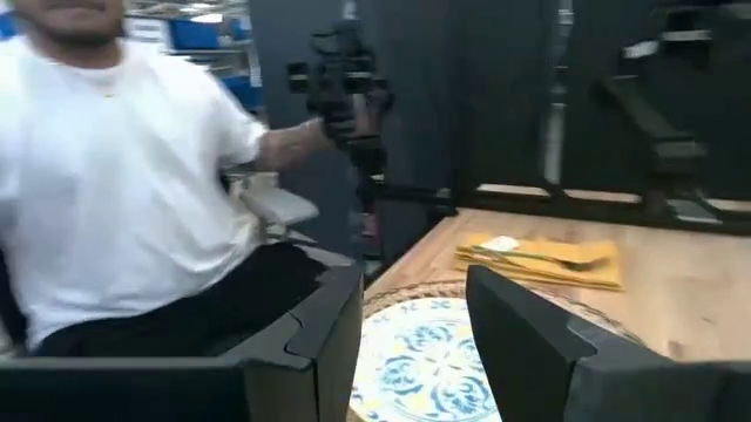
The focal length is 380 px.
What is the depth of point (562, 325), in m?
0.069
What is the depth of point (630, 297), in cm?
48.3
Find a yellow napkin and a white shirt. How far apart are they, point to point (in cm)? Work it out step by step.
Yellow napkin: pixel (522, 269), depth ≈ 54.9 cm
White shirt: pixel (126, 232), depth ≈ 61.6 cm
Difference across the image ≈ 62.1 cm
Depth difference = 61.6 - 54.9 = 6.7 cm
Total distance = √(difference across the image² + depth difference²) = √(62.1² + 6.7²) = 62.5 cm
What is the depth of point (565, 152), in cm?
106.5
